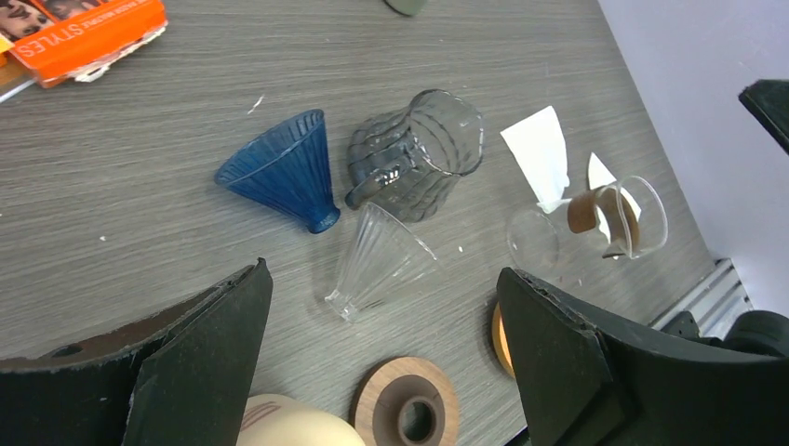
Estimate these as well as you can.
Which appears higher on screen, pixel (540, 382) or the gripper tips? the gripper tips
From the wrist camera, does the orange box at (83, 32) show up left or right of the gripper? left
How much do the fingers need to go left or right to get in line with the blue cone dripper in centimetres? left: 7.8
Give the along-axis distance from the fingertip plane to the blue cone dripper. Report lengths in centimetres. 12.2
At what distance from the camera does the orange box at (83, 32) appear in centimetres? 26.6
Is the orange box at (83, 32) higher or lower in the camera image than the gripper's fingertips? higher
